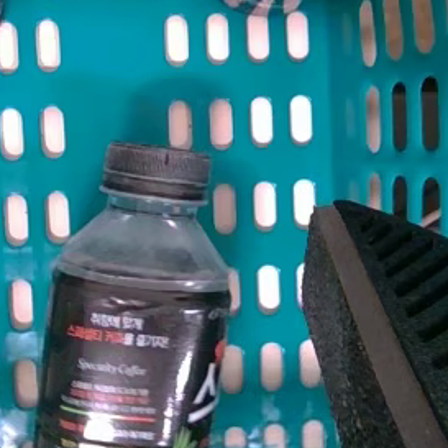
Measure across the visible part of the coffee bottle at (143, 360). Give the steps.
Actual span ≈ 6.2 cm
Edges: (43, 348), (219, 370)
Apparent span = sqrt((219 - 43)^2 + (370 - 348)^2) = 177 px
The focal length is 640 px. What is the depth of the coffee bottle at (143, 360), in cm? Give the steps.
Distance from the camera = focal length * actual span / apparent span = 640 * 6.2 / 177 = 22.4 cm
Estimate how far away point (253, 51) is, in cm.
28.1
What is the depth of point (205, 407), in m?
0.223
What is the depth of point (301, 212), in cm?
28.5
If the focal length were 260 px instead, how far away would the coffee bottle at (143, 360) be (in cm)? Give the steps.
Distance from the camera = focal length * actual span / apparent span = 260 * 6.2 / 177 = 9.1 cm
